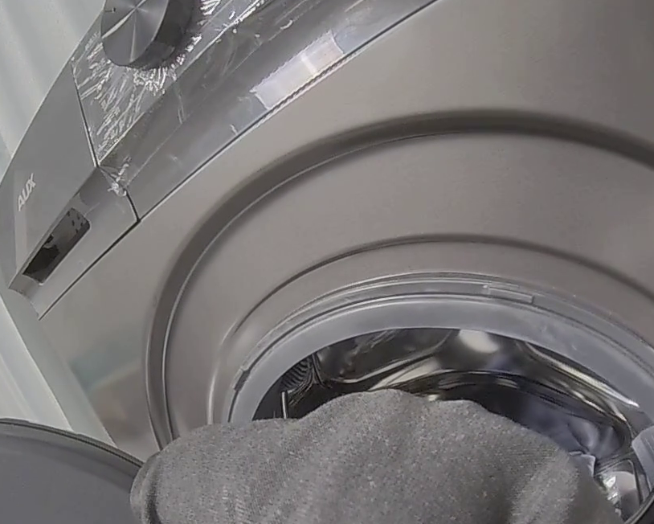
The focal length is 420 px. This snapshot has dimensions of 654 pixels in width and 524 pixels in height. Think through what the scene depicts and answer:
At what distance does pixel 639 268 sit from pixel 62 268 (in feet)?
1.202

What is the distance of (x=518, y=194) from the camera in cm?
16.3

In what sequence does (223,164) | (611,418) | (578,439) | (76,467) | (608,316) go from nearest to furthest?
1. (608,316)
2. (223,164)
3. (76,467)
4. (611,418)
5. (578,439)

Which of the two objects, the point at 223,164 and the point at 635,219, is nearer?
the point at 635,219

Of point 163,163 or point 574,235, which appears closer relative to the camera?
point 574,235

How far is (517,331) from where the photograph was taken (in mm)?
173

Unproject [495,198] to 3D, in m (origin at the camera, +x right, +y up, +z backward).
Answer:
(0.069, 0.027, -0.167)

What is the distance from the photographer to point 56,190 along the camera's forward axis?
0.254m

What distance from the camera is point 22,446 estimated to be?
9.55 inches

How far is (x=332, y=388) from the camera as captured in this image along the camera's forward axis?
1.953ft

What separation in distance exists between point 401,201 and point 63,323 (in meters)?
0.307

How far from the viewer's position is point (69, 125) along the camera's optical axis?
9.40 inches

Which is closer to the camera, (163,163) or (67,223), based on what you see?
(163,163)

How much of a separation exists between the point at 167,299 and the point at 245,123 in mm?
129

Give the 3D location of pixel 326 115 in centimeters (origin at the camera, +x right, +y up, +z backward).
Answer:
(0.0, 6.2, -17.5)

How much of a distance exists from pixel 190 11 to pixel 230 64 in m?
0.033

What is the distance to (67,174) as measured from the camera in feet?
0.804

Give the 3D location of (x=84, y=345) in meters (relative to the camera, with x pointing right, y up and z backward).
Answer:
(-0.209, -0.068, -0.320)

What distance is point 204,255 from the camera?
0.236 meters

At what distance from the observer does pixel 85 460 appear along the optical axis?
26.3 cm

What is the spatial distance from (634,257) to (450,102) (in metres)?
0.095

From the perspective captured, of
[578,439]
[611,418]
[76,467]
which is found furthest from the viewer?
[578,439]

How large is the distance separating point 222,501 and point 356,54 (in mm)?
161
